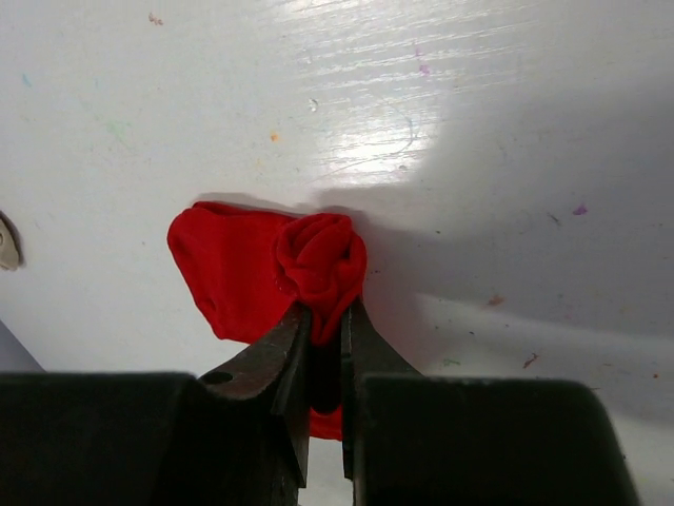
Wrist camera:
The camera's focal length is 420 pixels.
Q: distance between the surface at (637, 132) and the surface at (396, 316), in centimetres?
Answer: The actual distance between the surface at (637, 132) and the surface at (396, 316) is close to 10.0 centimetres.
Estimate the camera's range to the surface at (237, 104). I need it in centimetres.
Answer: The estimated depth of the surface at (237, 104) from the camera is 14.3 centimetres.
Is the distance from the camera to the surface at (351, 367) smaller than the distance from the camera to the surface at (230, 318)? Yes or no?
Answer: Yes
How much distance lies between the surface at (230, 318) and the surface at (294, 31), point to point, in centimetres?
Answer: Between the surface at (230, 318) and the surface at (294, 31), the distance is 13.2 centimetres.
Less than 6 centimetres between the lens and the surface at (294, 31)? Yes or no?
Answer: No
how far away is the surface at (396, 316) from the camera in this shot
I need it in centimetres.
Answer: The image puts the surface at (396, 316) at a depth of 16.4 centimetres.
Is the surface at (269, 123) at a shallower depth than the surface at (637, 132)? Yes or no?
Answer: No
